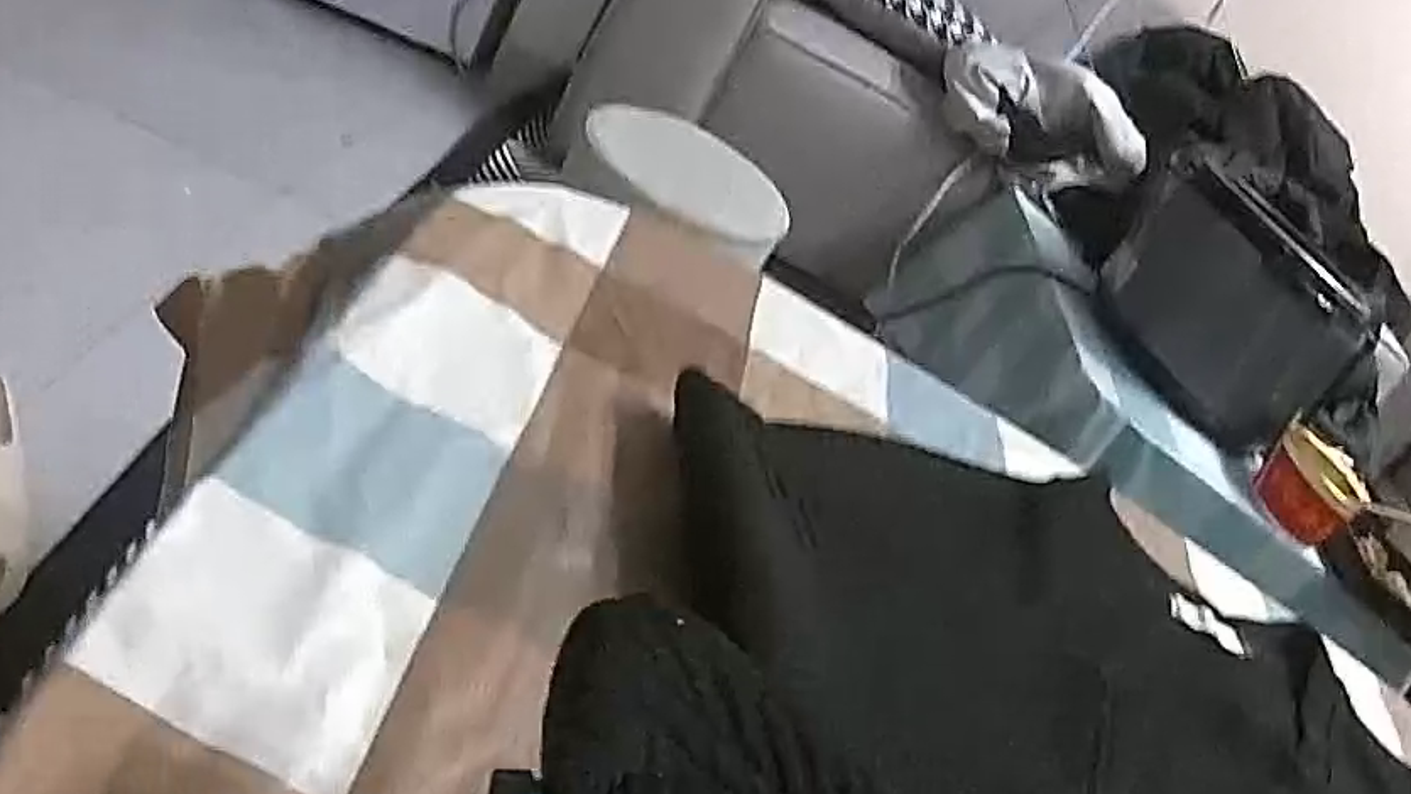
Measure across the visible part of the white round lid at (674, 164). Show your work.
Actual size ≈ 34.3 cm
Edges: (586, 120), (789, 222)
Apparent size = sqrt((789 - 586)^2 + (222 - 120)^2) = 227 px
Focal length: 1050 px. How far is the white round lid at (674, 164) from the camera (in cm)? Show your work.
Depth = focal length * actual size / apparent size = 1050 * 34.3 / 227 = 158.7 cm
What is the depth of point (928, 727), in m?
0.314
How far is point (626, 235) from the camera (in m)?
0.475
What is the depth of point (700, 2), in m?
1.551
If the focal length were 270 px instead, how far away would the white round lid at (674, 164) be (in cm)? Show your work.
Depth = focal length * actual size / apparent size = 270 * 34.3 / 227 = 40.8 cm
